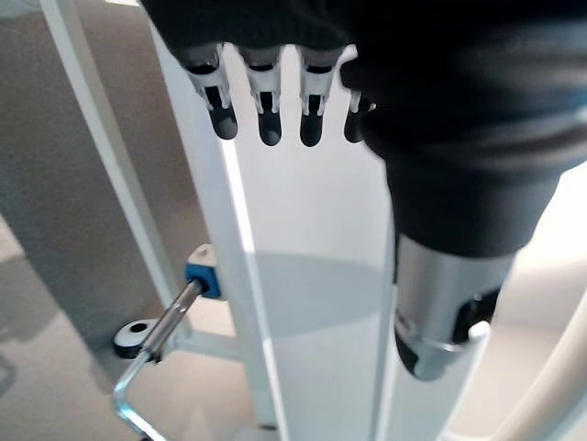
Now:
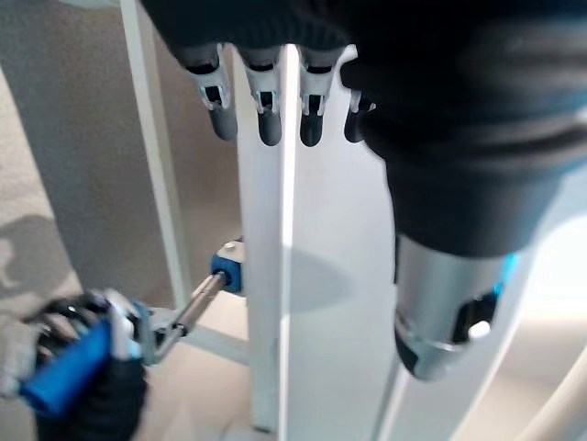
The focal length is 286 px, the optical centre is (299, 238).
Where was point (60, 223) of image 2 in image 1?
[29, 253]
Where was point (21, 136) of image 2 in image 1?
out of view
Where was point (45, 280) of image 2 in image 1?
[27, 312]
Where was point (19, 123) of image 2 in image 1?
out of view
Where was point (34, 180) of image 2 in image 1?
out of view
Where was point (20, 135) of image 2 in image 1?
out of view
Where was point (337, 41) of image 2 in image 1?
on the gripper
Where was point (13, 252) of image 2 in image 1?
out of view
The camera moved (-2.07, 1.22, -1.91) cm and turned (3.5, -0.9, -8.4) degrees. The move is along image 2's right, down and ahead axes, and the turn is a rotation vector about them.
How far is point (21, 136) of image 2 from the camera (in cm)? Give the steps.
In image 1: out of view, so can't triangulate
Depth ≈ 41.9 cm
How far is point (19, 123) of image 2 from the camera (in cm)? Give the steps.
In image 1: out of view, so can't triangulate
Depth ≈ 41.4 cm
